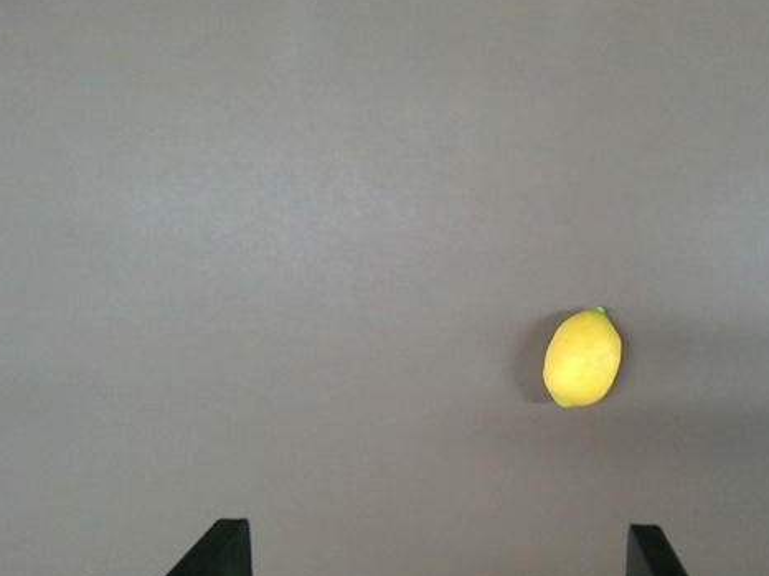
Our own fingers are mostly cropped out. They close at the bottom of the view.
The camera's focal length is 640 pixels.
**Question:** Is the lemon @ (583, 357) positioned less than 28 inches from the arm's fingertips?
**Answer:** yes

